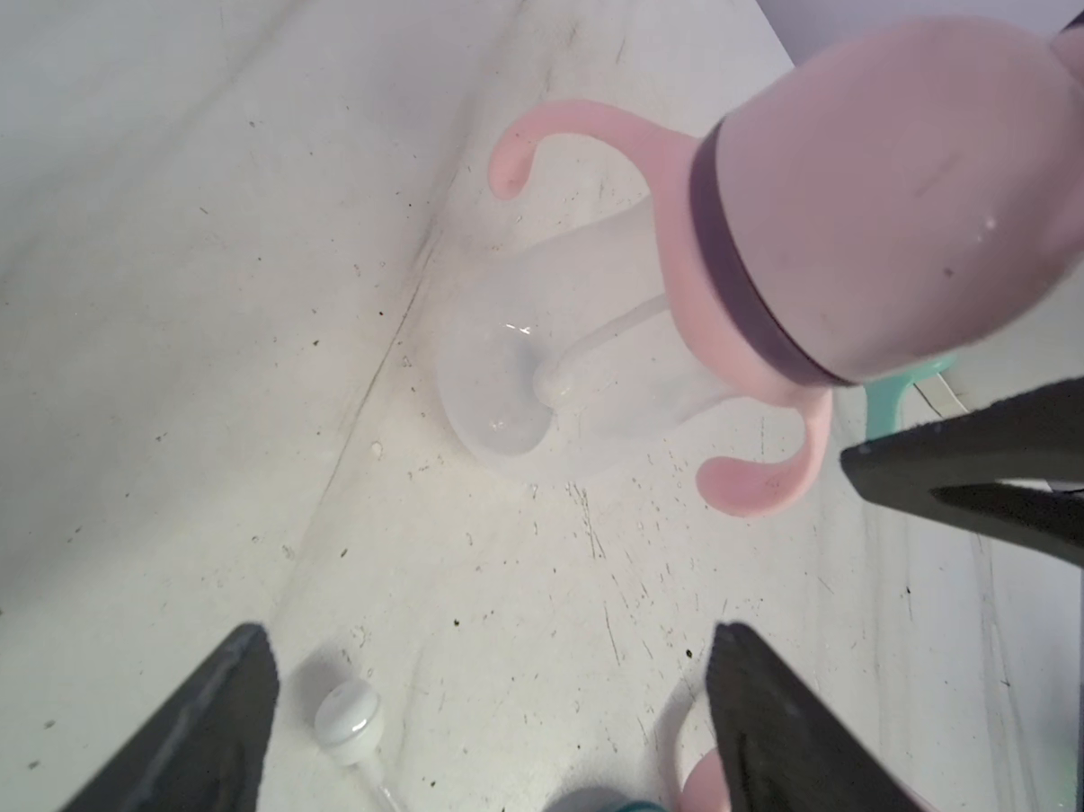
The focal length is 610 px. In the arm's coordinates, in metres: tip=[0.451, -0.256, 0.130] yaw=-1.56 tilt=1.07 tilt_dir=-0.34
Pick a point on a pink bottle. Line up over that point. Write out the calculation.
Pink bottle: at (886, 205)
Spot straight below the gripper: (307, 663)
Offset right in the picture: about 0.050 m
Offset up in the picture: about 0.068 m
Picture right, in the arm's axes = (cos(yaw), sin(yaw)) = (cos(-1.56), sin(-1.56)) = (0.011, -1.000)
Picture up, in the arm's axes = (-sin(yaw), cos(yaw)) = (1.000, 0.011)
Move = offset right * picture right + offset up * picture up = 0.050 * (0.011, -1.000) + 0.068 * (1.000, 0.011) = (0.069, -0.049) m
Goal = tip + move = (0.451, -0.256) + (0.069, -0.049) = (0.520, -0.305) m
Length of the move = sqrt(0.069^2 + (-0.049)^2) = 0.085 m
Lined up to begin with (within 0.02 m)? 0.085 >= 0.02, so no
